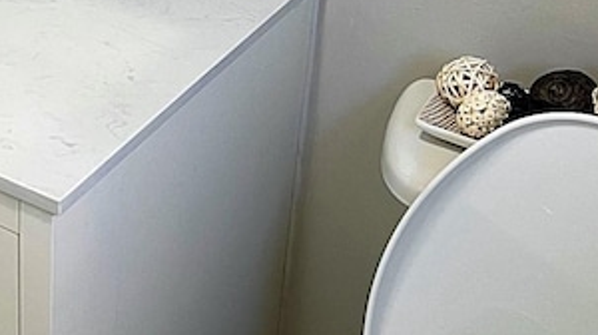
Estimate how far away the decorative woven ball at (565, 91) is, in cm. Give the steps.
Edges: (528, 90), (593, 91)
Real size ≈ 6.6 cm
Size in the image = √((593 − 528)² + (91 − 90)²) = 65 px
Focal length ≈ 1290 px
Distance = focal length × real size ÷ size in the image = 1290 × 6.6 ÷ 65 = 131.0 cm
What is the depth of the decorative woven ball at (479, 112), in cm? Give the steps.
Edges: (455, 115), (510, 115)
Real size ≈ 5.6 cm
Size in the image = 510 − 455 = 55 px
Distance = focal length × real size ÷ size in the image = 1290 × 5.6 ÷ 55 = 131.3 cm
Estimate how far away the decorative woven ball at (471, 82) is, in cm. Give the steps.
Edges: (436, 93), (493, 66)
Real size ≈ 6.6 cm
Size in the image = √((493 − 436)² + (93 − 66)²) = 63 px
Distance = focal length × real size ÷ size in the image = 1290 × 6.6 ÷ 63 = 135.1 cm
